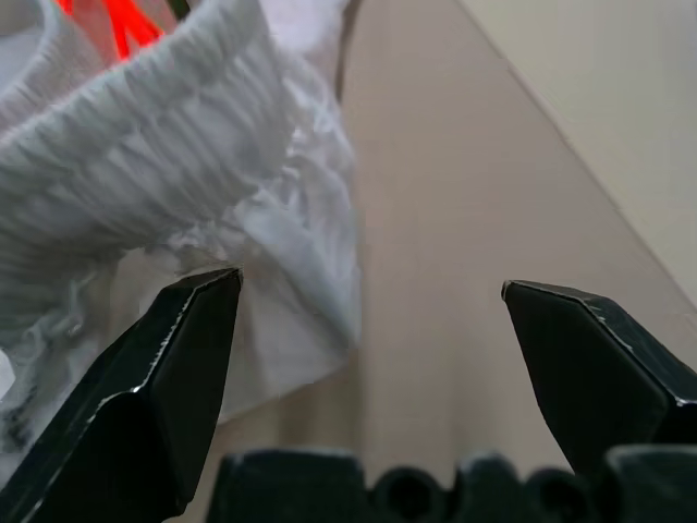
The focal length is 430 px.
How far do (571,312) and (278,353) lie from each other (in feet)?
0.204

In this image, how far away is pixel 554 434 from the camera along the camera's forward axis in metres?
0.081

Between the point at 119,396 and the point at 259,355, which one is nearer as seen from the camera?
the point at 119,396

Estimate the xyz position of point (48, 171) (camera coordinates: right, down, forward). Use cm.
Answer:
(-4.5, -1.4, 6.5)

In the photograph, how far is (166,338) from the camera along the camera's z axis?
0.209 feet

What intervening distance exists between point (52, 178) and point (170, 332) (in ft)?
0.100

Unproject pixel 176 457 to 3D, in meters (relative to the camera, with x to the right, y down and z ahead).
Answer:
(-0.024, 0.029, 0.063)

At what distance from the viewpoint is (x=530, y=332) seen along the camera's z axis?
92 mm

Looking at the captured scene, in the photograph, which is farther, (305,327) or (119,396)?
(305,327)

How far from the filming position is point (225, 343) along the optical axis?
87 millimetres

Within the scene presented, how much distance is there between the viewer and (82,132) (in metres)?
0.064

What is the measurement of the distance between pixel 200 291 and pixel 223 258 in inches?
0.61

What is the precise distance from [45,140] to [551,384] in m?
0.095

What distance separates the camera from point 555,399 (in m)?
0.079

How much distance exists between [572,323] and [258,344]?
0.211 feet

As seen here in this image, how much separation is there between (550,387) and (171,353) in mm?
68

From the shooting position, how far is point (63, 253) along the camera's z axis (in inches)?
2.96

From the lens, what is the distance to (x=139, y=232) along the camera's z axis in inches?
3.33

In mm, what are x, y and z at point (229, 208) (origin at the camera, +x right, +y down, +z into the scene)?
(-23, -10, 86)

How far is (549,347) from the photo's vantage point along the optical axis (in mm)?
83
